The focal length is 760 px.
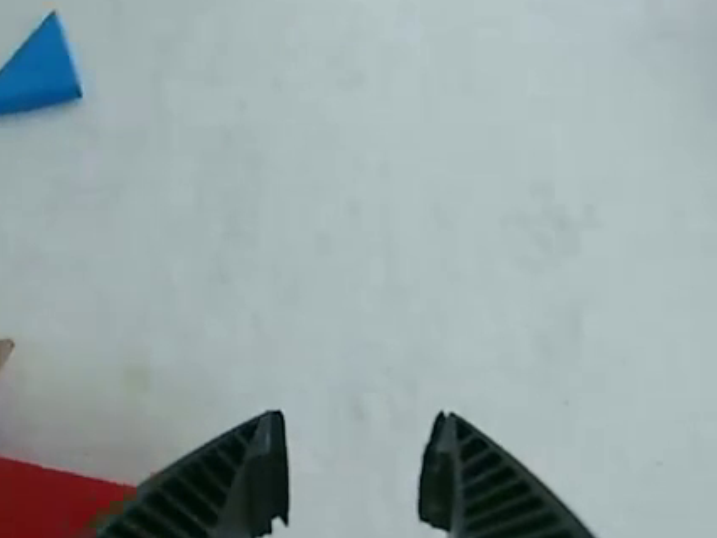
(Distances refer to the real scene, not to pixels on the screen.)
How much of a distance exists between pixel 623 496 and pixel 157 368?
0.451 feet

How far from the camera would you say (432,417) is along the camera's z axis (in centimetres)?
22.2

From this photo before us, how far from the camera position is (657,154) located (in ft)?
0.93

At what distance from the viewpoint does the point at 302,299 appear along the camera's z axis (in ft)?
0.76

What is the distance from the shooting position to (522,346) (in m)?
0.23

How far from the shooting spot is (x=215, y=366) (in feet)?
0.72

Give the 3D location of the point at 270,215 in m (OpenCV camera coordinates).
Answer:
(-0.028, -0.017, 0.245)

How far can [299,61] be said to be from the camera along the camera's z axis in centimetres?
27.6

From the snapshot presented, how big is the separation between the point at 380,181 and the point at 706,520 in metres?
0.14

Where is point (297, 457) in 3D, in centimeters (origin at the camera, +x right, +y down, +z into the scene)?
(-1.7, 5.3, 21.1)

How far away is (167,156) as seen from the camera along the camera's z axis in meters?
0.25

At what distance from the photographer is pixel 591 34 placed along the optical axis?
307 mm

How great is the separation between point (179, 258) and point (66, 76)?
3.17 inches

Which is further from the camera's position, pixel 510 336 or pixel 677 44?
pixel 677 44

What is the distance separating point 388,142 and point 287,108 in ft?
0.12

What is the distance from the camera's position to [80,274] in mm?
228

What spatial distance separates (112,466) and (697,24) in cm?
28.0

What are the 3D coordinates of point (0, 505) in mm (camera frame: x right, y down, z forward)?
(-94, 62, 194)

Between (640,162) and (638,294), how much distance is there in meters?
0.05

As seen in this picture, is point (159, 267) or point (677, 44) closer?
point (159, 267)
